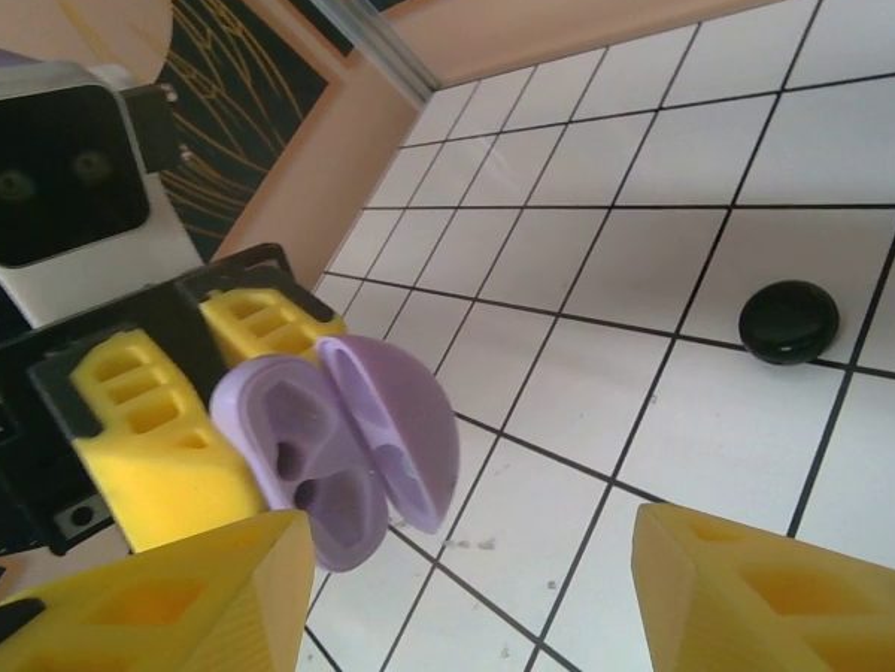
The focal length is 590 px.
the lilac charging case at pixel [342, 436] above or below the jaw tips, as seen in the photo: above
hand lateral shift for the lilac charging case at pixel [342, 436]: 2.6 cm left
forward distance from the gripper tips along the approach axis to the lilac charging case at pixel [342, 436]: 2.7 cm
